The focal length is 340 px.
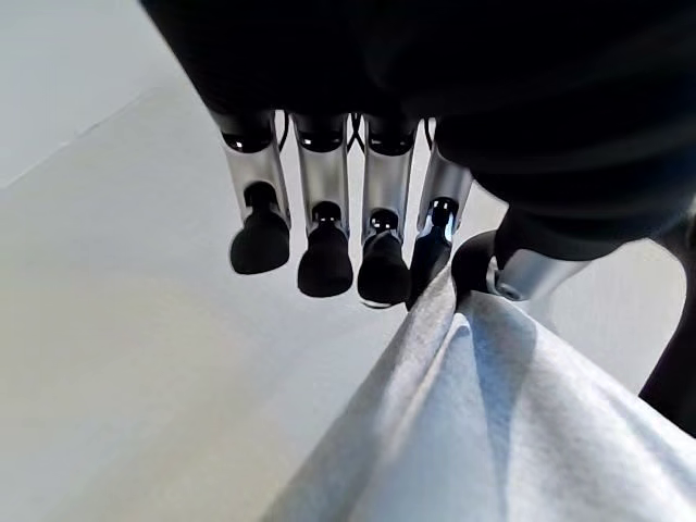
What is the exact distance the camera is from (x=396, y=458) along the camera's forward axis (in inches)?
3.78

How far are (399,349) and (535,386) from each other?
4.3 centimetres

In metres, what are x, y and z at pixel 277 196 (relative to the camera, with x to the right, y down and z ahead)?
(-0.027, -0.029, 0.119)

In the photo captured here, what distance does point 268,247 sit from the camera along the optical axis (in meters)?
0.114

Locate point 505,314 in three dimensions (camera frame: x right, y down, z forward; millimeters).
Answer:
(50, 12, 115)

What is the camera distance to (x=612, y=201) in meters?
0.062

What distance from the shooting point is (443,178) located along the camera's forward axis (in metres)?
0.126

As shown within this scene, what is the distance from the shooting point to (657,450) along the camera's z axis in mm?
84

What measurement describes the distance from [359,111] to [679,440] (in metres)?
0.111

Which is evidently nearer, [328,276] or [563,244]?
[563,244]

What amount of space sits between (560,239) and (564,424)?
0.052 meters

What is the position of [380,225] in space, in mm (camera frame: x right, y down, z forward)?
(10, -22, 133)

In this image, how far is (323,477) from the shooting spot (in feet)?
0.296

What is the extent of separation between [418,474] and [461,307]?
55 mm

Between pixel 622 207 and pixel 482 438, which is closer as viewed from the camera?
pixel 622 207

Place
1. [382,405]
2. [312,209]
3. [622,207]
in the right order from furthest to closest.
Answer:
[312,209], [382,405], [622,207]

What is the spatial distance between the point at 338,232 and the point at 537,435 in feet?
0.301

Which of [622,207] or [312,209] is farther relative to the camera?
[312,209]

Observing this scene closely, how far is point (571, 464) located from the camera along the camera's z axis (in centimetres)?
8.9

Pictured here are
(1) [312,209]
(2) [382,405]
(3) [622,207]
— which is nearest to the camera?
(3) [622,207]

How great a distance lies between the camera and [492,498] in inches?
3.61

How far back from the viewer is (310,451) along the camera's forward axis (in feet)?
1.106

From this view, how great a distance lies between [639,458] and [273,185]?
0.129 metres
